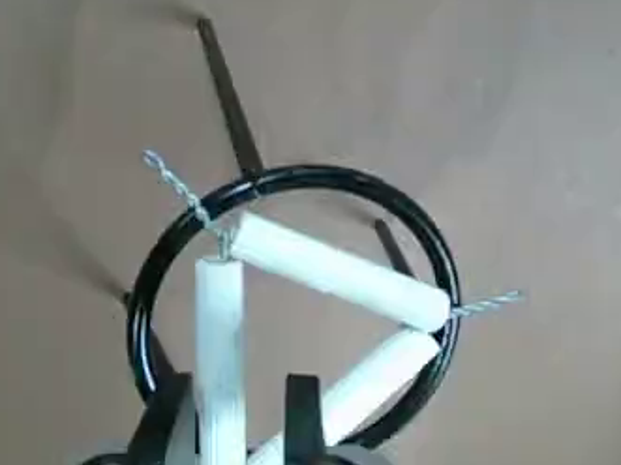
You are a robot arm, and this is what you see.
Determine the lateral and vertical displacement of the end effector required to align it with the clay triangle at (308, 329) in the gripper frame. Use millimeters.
18mm to the right, 35mm down
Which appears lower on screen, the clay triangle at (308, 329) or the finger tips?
the finger tips
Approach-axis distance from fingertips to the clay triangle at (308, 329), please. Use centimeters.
about 16.0cm
